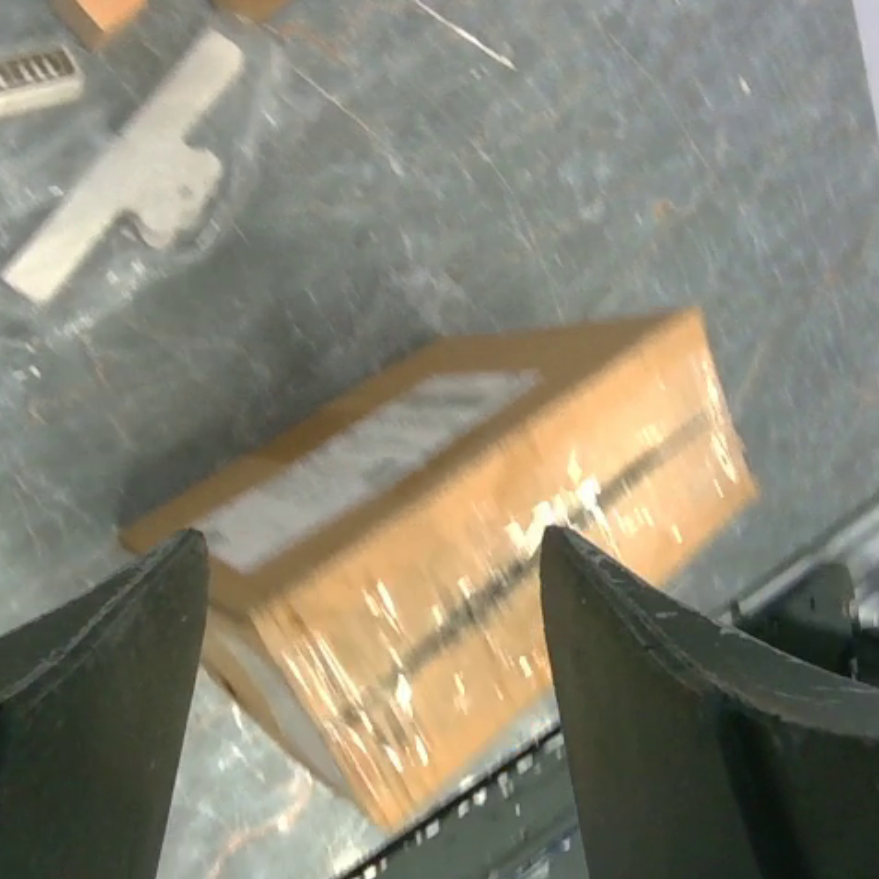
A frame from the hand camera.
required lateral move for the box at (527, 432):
right
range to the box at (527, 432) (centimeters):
25.0
